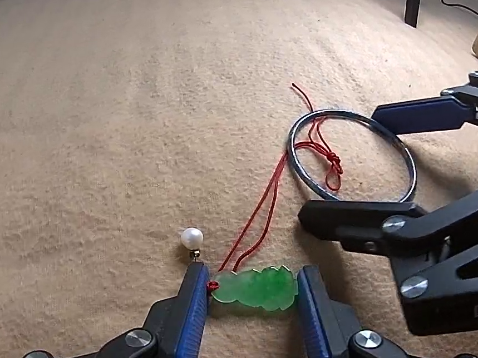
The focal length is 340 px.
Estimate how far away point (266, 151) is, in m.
0.163
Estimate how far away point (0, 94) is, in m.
0.166
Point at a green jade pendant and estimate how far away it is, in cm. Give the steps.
Location: (271, 289)
Edges: (253, 269), (255, 307)
Span in pixels = √((255 - 253)² + (307 - 269)²) = 38 px
Real span ≈ 1.4 cm
Distance = focal length × real span / span in pixels = 340 × 1.4 / 38 = 12.5 cm
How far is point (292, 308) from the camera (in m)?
0.119
